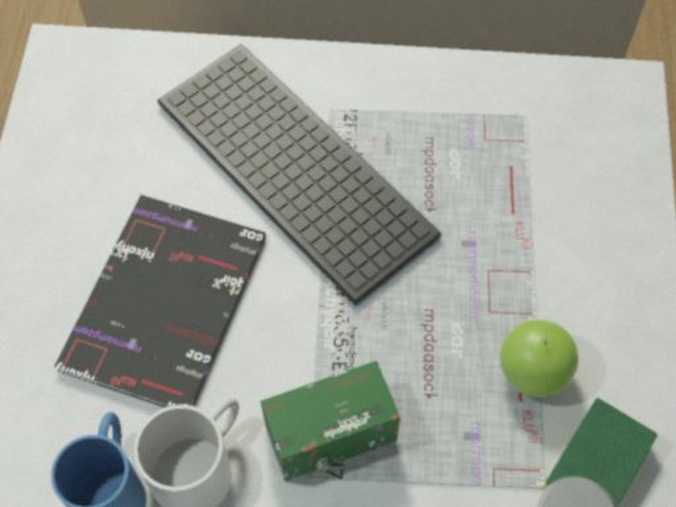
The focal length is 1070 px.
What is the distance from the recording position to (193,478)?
3.529 ft

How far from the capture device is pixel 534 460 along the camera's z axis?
1.085 meters

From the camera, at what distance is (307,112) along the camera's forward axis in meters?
1.270

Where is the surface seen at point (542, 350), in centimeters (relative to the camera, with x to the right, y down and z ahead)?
(20.3, 9.7, 106.2)

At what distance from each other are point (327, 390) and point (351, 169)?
0.975ft

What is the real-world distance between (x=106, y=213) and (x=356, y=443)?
1.331 ft

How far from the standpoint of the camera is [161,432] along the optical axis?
1.049 metres

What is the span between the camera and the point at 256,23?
159.3 centimetres

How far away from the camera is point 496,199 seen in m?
1.229

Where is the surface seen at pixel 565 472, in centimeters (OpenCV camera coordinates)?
(22.3, 21.4, 105.0)

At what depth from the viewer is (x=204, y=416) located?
3.323ft

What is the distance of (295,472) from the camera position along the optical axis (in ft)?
3.477

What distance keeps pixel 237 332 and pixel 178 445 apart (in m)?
0.139

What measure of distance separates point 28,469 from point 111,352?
14.4cm

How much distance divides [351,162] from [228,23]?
0.472 m

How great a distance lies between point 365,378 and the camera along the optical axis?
1048 millimetres

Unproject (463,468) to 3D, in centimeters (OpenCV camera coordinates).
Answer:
(12.6, 21.7, 108.1)
